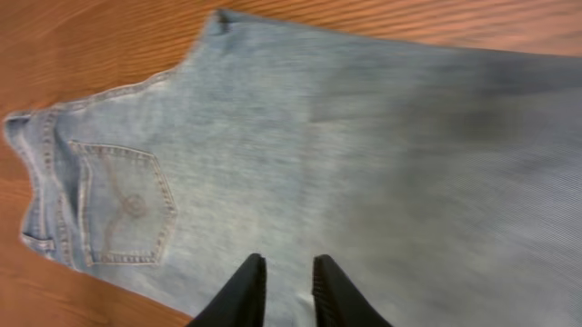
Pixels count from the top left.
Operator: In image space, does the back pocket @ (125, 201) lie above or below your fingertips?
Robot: above
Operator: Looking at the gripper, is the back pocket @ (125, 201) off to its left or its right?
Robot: left
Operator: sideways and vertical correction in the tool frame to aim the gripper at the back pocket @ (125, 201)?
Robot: left by 184 mm / down by 106 mm
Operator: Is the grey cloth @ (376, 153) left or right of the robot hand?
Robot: right
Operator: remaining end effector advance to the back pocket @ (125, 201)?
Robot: ~209 mm
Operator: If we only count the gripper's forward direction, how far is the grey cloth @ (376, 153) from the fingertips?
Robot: ~106 mm
